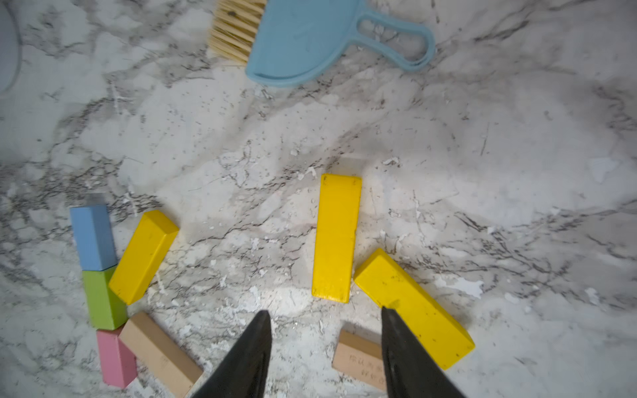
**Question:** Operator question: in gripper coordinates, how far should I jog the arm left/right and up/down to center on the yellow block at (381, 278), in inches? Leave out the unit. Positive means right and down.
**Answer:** 1.7, 1.4

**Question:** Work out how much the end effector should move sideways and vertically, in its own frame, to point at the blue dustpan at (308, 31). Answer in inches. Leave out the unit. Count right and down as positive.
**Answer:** -0.4, -4.6

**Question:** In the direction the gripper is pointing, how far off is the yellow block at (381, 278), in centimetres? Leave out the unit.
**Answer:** 6.0

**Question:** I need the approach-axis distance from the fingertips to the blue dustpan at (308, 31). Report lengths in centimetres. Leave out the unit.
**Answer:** 12.9

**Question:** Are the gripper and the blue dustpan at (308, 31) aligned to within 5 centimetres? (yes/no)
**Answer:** no

